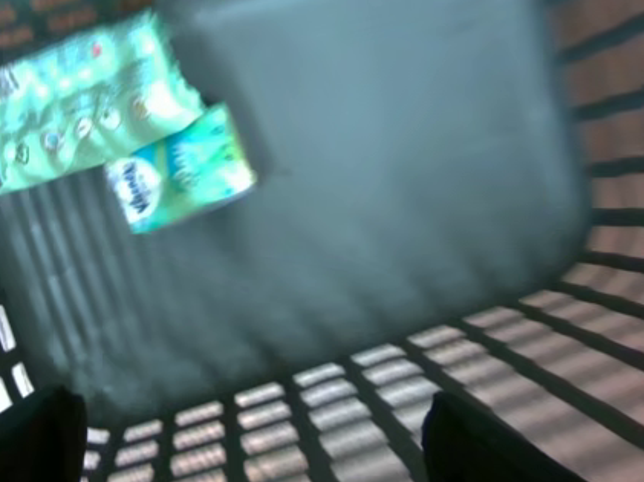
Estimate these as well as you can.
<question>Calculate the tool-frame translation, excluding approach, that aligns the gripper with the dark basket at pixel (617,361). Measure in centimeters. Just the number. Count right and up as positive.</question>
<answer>[+16.1, -7.1]</answer>
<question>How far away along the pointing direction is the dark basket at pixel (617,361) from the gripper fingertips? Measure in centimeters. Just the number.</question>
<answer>10.0</answer>
